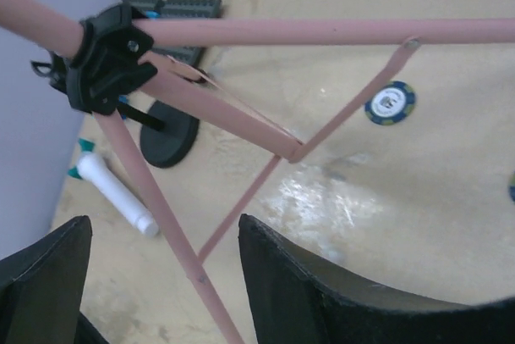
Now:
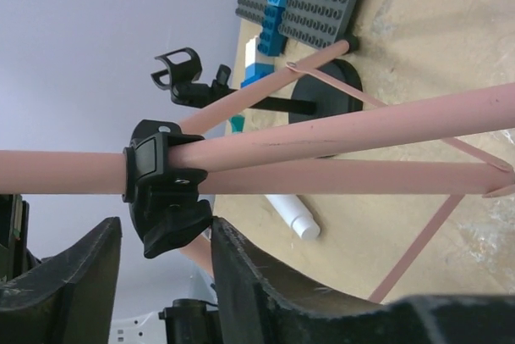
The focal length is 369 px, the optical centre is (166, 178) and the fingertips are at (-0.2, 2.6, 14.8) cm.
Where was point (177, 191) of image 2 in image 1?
[124, 56]
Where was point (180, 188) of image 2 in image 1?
[127, 55]
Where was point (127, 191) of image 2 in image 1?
[77, 56]
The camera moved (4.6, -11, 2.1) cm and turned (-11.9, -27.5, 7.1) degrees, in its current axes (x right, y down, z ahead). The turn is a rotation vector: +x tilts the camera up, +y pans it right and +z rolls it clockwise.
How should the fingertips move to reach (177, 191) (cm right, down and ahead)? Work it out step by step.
Same point in image 1: (124, 56)
Lens distortion: small
Without the rotation = (124, 56) rotated by (11.9, 27.5, -7.1) degrees = (290, -53)
Shift in y = -53 − 191 = -244 px
Pixels from centre = -53 − 178 = -231 px
Depth = (focal length × move down − pixels from centre × move ahead) / shift = (369 × (-11) − (-231) × 2.1) / (-244) = (-4059 − (-485.1)) / (-244) = -3573.9 / (-244) = 14.6 cm
Right of the camera = (x − centre x) × depth / focal length = (177 − 166) × 14.6 / 369 = 0.4 cm
Down from the camera = (y − centre y) × depth / focal length = (191 − 178) × 14.6 / 369 = 0.5 cm
From the fingertips = (right, down, depth) − fingertips = (0.4, 0.5, 14.6) − (-0.2, 2.6, 14.8) = (0.6, -2.1, -0.2) cm
Between the fingers? maybe
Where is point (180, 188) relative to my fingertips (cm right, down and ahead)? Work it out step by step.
Same point in image 1: (127, 55)
Lens distortion: small
Without the rotation = (127, 55) rotated by (11.9, 27.5, -7.1) degrees = (293, -55)
Shift in y = -55 − 188 = -243 px
Pixels from centre = -55 − 178 = -233 px
Depth = (focal length × move down − pixels from centre × move ahead) / shift = (369 × (-11) − (-233) × 2.1) / (-243) = (-4059 − (-489.3)) / (-243) = -3569.7 / (-243) = 14.7 cm
Right of the camera = (x − centre x) × depth / focal length = (180 − 166) × 14.7 / 369 = 0.6 cm
Down from the camera = (y − centre y) × depth / focal length = (188 − 178) × 14.7 / 369 = 0.4 cm
From the fingertips = (right, down, depth) − fingertips = (0.6, 0.4, 14.7) − (-0.2, 2.6, 14.8) = (0.8, -2.2, -0.1) cm
Between the fingers? no
